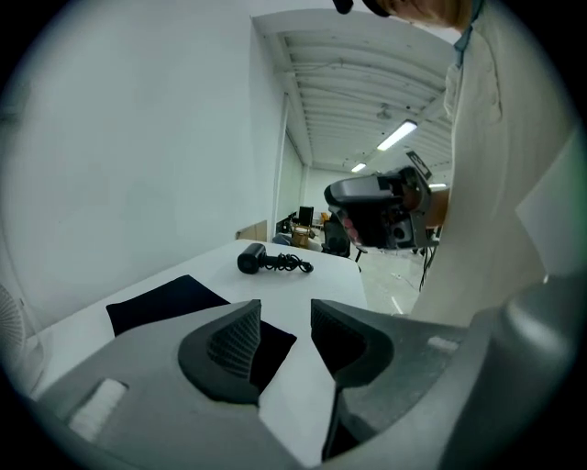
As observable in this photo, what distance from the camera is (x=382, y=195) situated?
14.7 centimetres

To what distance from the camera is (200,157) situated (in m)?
0.542

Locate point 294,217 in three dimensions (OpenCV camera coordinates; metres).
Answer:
(0.136, -0.467, 4.190)

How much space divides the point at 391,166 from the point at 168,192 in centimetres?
502.2

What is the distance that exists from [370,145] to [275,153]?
8.747 feet

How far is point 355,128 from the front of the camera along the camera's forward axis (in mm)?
2250

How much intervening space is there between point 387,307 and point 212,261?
192.8 cm

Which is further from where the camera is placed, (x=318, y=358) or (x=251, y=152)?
(x=251, y=152)

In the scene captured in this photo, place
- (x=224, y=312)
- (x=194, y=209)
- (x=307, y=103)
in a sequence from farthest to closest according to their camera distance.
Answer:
(x=307, y=103) → (x=194, y=209) → (x=224, y=312)

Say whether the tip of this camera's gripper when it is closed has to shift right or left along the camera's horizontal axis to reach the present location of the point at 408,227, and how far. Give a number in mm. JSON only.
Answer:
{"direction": "right", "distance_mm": 149}

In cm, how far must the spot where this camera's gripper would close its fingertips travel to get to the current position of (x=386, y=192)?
15.5

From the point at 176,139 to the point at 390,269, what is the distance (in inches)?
129.73

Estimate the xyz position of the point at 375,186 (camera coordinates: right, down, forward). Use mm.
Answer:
(103, -55, 148)

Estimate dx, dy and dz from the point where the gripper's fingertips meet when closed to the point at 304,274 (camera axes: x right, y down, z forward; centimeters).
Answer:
(4.0, 8.3, 33.1)

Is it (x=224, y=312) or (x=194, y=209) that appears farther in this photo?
(x=194, y=209)

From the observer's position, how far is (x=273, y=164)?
155.0 centimetres

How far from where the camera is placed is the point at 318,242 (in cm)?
264.9

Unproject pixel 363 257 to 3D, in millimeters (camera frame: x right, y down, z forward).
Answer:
(1641, 563, 2873)

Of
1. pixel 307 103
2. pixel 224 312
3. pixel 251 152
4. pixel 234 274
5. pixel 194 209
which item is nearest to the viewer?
pixel 224 312

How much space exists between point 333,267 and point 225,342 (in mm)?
480

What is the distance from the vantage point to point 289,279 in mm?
405

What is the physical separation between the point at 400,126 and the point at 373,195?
8.034 ft

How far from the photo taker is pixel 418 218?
5.69 inches

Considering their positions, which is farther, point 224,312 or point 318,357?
point 318,357

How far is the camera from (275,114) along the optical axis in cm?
129.1

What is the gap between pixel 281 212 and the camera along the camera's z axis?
295.2 cm

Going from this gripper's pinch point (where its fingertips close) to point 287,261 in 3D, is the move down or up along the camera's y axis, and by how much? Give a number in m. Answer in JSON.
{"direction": "down", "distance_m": 0.035}
